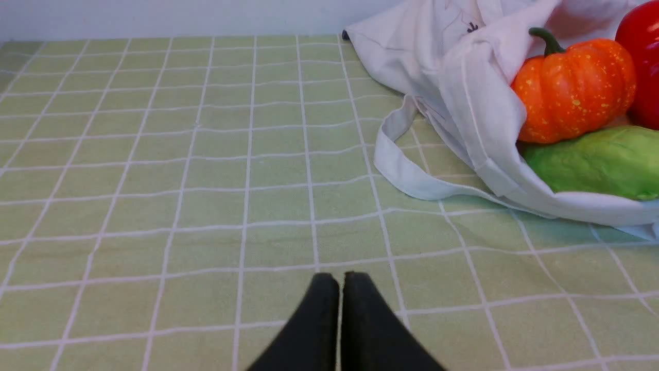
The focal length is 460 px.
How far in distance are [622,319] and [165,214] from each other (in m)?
0.293

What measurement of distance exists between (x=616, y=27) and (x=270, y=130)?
28.5 cm

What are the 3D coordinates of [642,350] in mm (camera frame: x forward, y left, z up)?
(252, -169, -86)

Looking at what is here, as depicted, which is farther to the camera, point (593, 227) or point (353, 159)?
point (353, 159)

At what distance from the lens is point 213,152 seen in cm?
37.6

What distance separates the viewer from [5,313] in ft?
0.861

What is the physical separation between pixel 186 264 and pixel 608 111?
0.272 meters

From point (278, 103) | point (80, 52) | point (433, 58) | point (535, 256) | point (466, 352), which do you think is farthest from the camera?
point (80, 52)

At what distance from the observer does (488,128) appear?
0.922ft

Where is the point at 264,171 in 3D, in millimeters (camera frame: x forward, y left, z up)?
(360, 52, 15)

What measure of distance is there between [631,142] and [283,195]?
222mm

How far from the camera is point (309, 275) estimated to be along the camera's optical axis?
287 mm

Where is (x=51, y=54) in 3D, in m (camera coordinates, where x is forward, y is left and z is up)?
(0.493, 0.295, 0.145)

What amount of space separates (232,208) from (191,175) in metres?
0.051

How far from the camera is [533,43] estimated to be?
30.7 cm

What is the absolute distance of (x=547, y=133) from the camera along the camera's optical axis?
292 mm

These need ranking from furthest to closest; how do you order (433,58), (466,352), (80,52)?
(80,52) → (433,58) → (466,352)

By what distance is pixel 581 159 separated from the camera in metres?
0.288

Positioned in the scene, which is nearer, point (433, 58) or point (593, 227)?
point (593, 227)

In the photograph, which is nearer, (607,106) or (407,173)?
(607,106)

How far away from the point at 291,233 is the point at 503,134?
147mm

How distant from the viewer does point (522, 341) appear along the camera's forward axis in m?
0.255

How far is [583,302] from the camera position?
27.5cm
